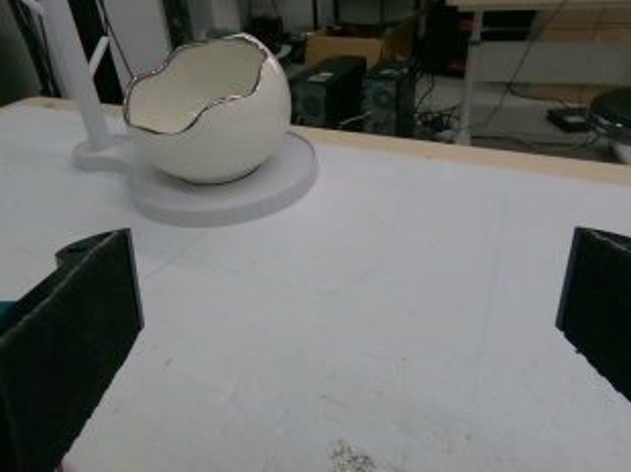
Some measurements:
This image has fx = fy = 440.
Measure the width of the white bowl from the image. 0.120m.
